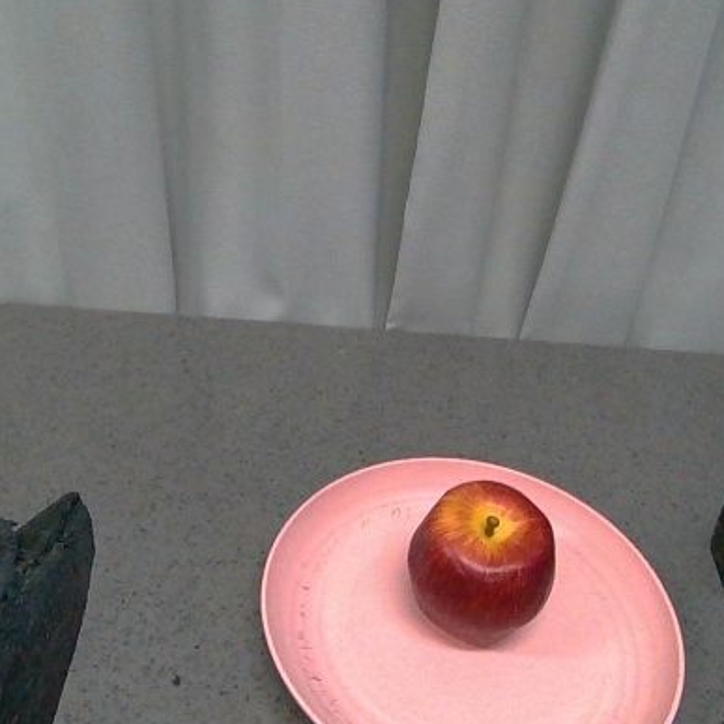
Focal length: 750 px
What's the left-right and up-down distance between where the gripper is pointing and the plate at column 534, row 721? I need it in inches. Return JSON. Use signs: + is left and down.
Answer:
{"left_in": -3.8, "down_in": 10.7}
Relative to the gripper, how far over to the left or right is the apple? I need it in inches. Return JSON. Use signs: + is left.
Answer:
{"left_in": -2.8}
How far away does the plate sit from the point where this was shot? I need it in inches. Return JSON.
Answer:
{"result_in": 14.9}
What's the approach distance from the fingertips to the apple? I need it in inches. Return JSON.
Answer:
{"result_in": 8.3}
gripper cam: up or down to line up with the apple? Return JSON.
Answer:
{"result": "down"}
